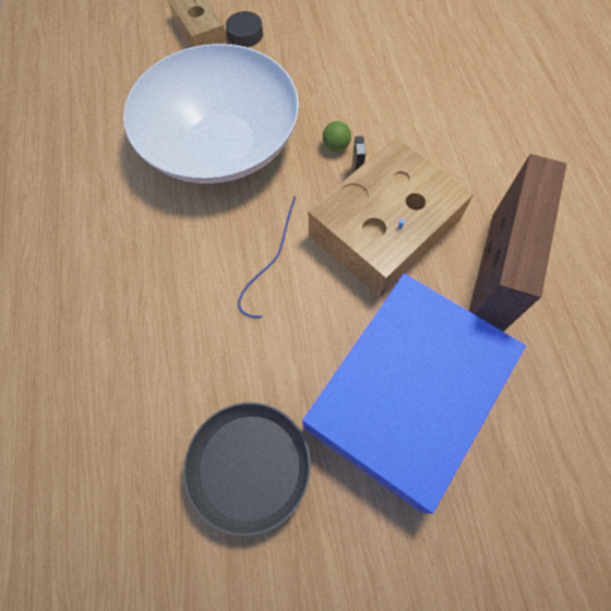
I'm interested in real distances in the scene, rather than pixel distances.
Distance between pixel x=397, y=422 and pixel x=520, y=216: 24.1 cm
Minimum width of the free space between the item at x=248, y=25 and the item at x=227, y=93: 8.4 cm
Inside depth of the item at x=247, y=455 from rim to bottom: 2.0 cm
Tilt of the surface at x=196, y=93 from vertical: 56°
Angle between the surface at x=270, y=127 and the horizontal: 32°
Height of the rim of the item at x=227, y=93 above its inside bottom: 6.1 cm
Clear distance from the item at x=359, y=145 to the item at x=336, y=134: 2.0 cm
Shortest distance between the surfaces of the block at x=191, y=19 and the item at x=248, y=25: 0.7 cm
